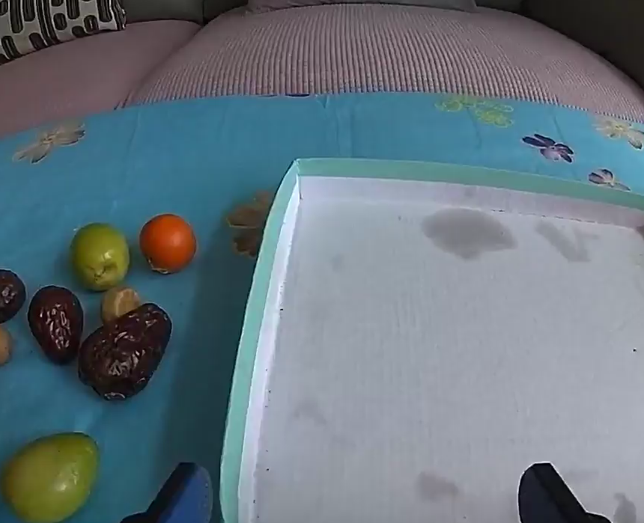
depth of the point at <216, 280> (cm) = 26.7
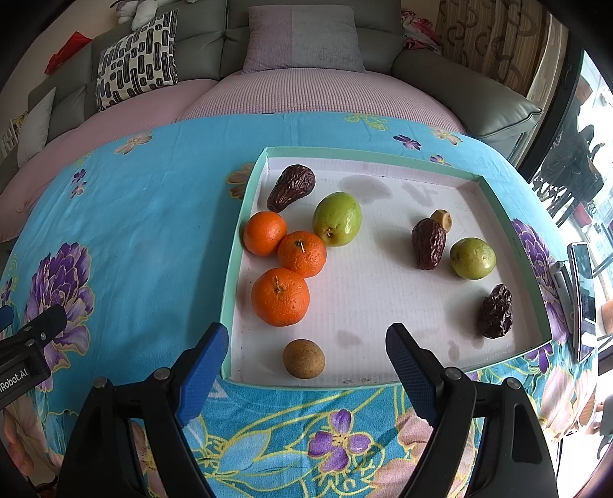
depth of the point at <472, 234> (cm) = 22.0
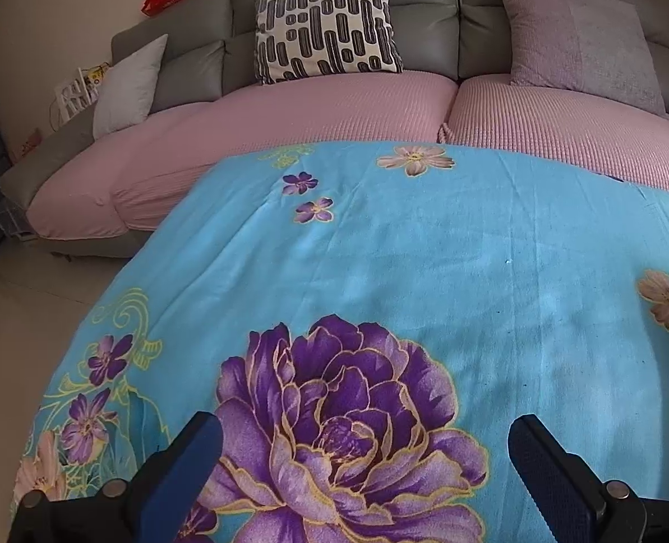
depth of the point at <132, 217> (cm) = 76.4
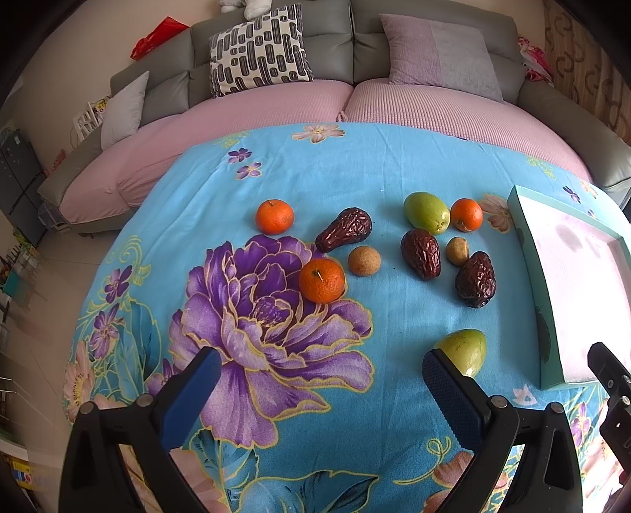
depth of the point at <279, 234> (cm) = 24.3
